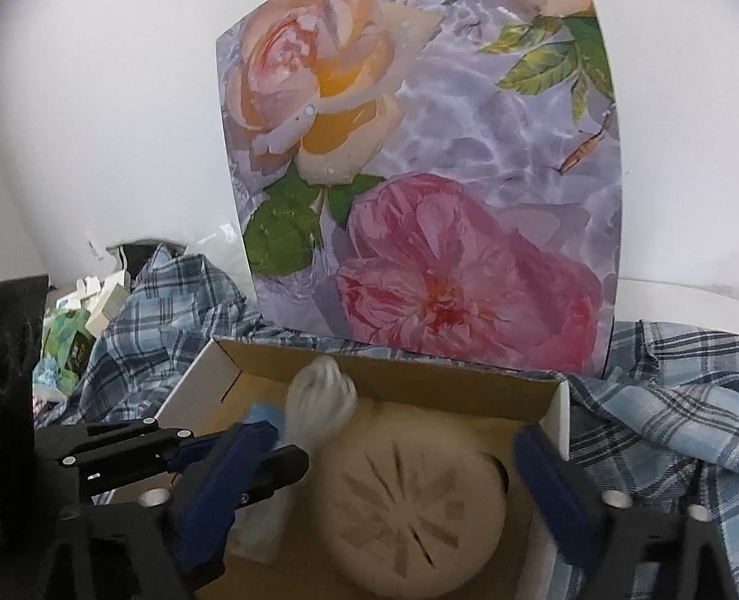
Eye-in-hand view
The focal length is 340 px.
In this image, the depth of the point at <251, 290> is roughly 38.9 cm.
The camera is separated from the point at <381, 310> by 24.0 cm.
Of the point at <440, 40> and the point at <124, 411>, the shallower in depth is the point at <440, 40>.
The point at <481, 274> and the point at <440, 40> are 13.9 cm apart.
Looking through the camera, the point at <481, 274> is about 18.8 cm away.
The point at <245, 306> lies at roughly 35.2 cm from the camera.
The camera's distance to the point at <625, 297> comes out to 22.3 cm.
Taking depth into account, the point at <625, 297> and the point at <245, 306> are 36.6 cm apart.
